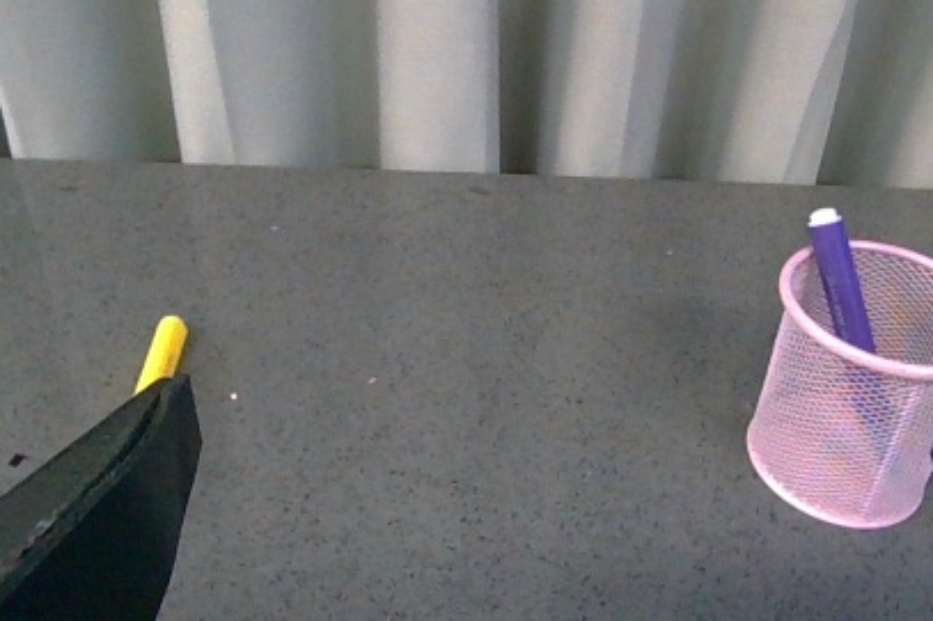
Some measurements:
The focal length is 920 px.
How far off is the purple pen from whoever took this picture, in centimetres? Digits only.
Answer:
39.0
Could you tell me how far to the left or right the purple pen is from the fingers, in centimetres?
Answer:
right 14.3
